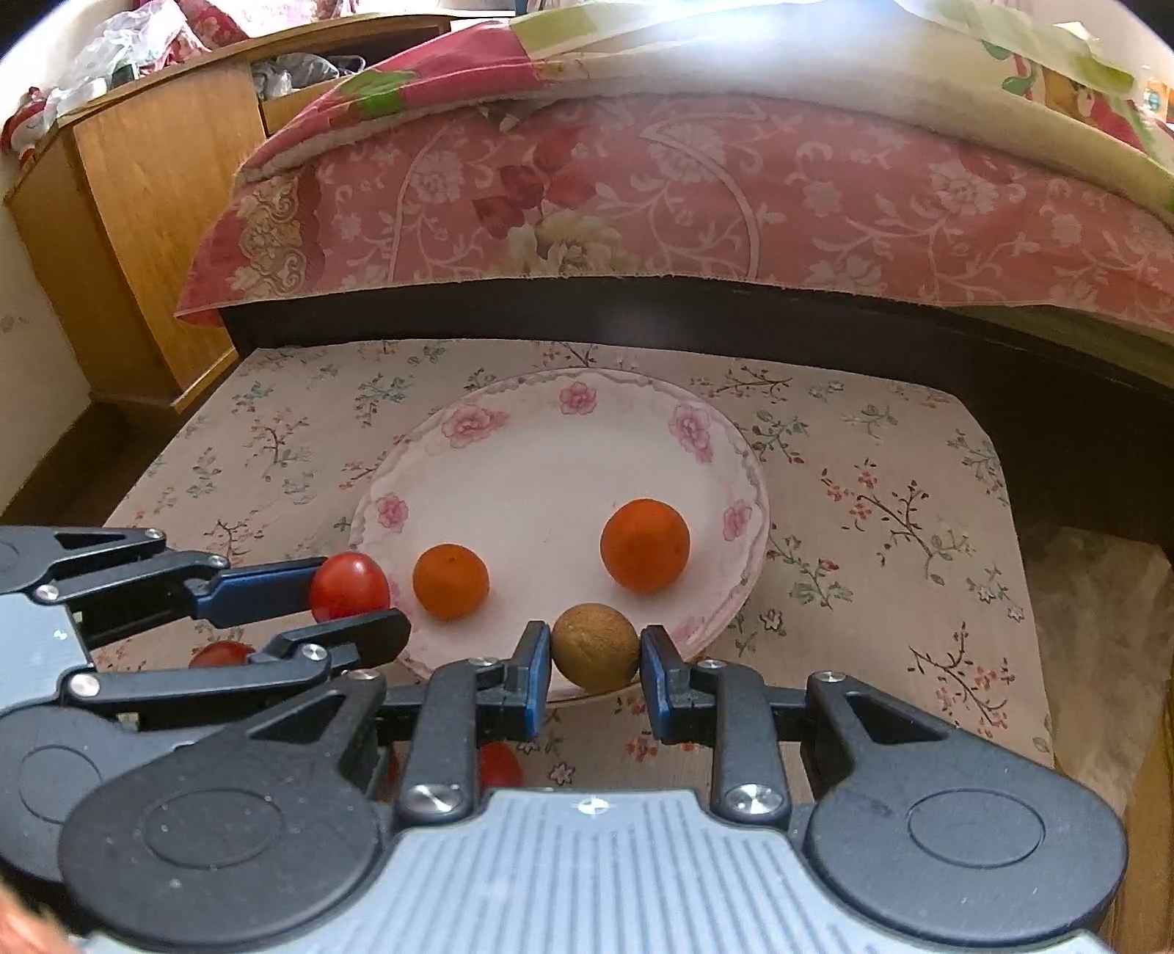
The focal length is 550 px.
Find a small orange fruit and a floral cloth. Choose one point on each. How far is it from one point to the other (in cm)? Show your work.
Small orange fruit: at (646, 534), depth: about 20.4 cm
Floral cloth: at (894, 571), depth: about 22.0 cm
Gap across the image: about 11.8 cm
Depth gap = 22.0 - 20.4 = 1.6 cm
Total distance = sqrt(gap across the image^2 + depth gap^2) = sqrt(11.8^2 + 1.6^2) = 11.9 cm
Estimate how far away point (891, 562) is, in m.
0.223
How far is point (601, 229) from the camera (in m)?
0.297
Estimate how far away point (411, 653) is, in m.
0.192
